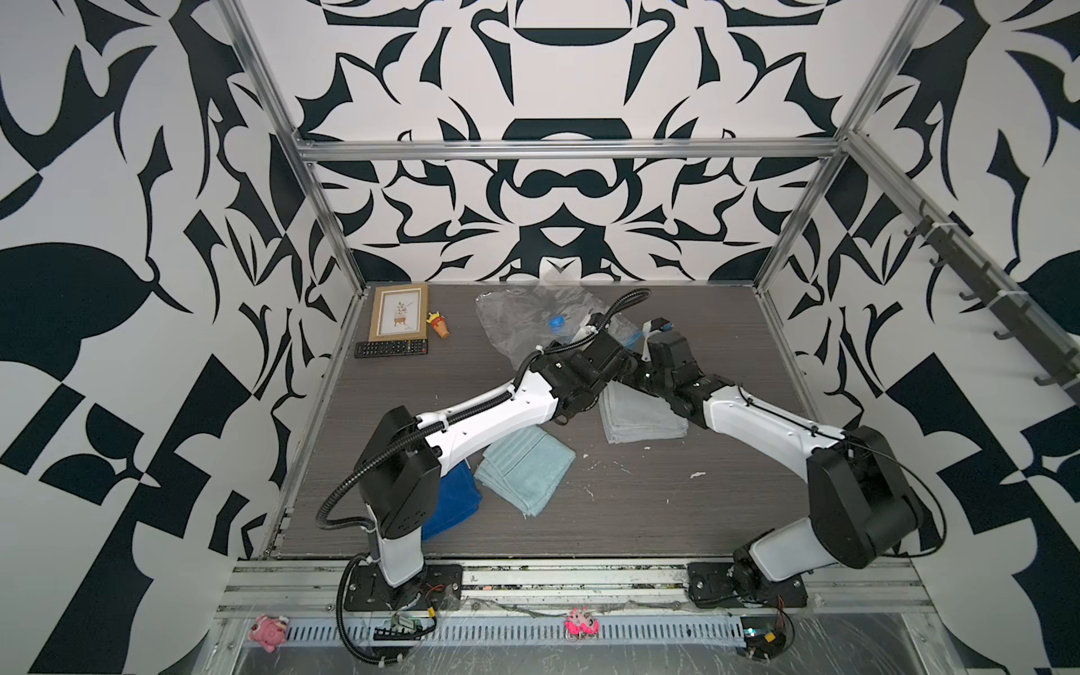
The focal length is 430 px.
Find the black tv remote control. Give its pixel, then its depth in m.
(361, 349), 1.051 m
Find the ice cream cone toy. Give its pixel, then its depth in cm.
(435, 319), 110.2 cm
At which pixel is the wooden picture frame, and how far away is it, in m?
(400, 311), 1.145 m
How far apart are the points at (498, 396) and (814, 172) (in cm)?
95.1
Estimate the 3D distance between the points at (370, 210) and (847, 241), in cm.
111.8
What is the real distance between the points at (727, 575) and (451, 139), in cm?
102.4
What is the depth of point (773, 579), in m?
0.628
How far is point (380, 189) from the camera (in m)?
1.031
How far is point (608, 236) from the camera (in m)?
1.149
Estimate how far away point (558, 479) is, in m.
0.867
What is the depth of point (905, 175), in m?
0.785
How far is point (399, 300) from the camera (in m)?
1.169
